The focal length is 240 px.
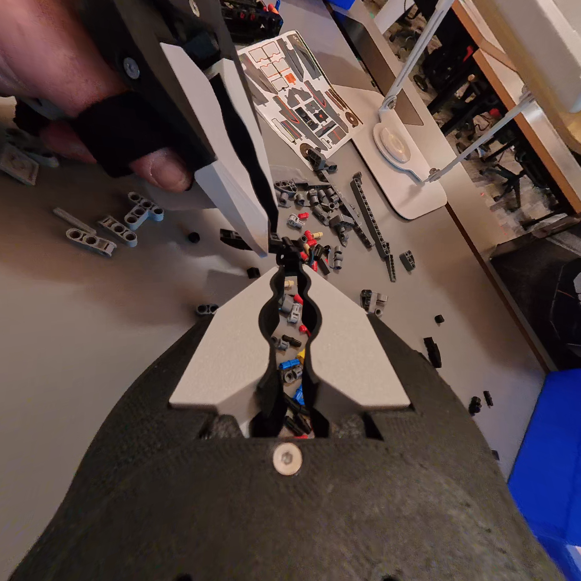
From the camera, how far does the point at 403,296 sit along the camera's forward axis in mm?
277

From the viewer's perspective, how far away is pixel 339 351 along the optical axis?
0.079m

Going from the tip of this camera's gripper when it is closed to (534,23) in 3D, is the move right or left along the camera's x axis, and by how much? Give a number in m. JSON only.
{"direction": "right", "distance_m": 0.205}

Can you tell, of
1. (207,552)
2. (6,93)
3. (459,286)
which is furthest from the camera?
(459,286)

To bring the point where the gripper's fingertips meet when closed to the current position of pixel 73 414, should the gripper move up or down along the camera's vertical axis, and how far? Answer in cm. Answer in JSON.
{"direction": "down", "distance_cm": 7.7}

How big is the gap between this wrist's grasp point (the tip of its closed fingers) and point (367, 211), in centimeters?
17.9

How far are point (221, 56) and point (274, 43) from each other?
0.249 metres

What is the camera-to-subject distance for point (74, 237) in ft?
0.478

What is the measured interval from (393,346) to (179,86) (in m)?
0.125

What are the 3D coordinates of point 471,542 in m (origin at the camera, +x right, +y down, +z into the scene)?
(0.030, 0.041, 0.040)

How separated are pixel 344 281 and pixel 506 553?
0.210 meters

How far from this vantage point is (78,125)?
0.104 meters

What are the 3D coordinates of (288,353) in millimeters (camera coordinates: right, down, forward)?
(-2, 49, 188)

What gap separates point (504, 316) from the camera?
37.6 centimetres

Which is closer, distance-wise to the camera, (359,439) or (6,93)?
(359,439)

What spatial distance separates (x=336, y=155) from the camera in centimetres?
30.7

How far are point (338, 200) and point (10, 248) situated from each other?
0.853 feet

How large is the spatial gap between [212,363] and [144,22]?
0.385 ft

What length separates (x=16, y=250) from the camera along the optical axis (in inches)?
5.20

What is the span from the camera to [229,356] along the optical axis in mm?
76

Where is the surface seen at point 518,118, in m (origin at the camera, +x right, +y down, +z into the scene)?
(1.081, -0.817, 1.155)

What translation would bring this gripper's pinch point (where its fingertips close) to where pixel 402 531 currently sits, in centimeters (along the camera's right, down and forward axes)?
(1.8, 5.5, -11.2)

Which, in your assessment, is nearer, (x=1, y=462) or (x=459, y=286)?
(x=1, y=462)

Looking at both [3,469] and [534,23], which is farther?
[534,23]

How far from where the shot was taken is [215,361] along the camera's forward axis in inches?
2.94

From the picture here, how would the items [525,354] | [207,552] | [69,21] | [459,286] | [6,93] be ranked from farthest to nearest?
1. [525,354]
2. [459,286]
3. [6,93]
4. [69,21]
5. [207,552]

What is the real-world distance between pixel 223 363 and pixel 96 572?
0.044m
